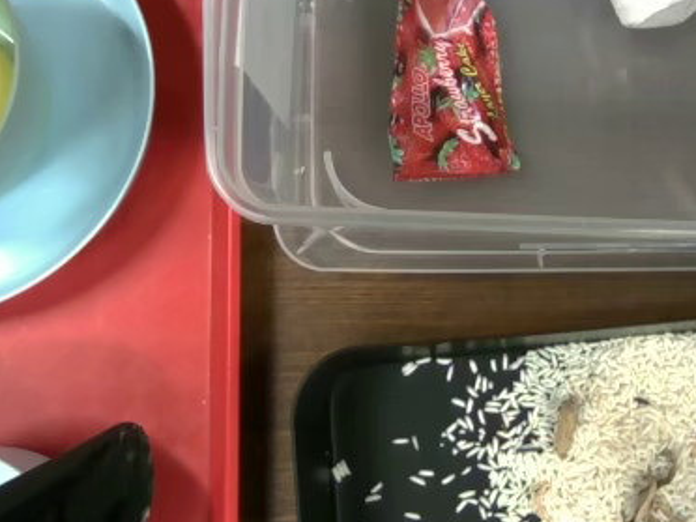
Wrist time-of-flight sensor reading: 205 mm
Question: Checking: how far is the black tray @ column 317, row 421 from the red wrapper @ column 451, row 70? (in metres) Round it. Return JSON.
Answer: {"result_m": 0.16}

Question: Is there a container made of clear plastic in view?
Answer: Yes, a clear plastic container is in view.

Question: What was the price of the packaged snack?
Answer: The price cannot be determined from the photo.

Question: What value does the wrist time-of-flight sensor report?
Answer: It reports 205 mm.

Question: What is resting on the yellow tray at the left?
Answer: The tray at the left is red; a light blue dish rests on it.

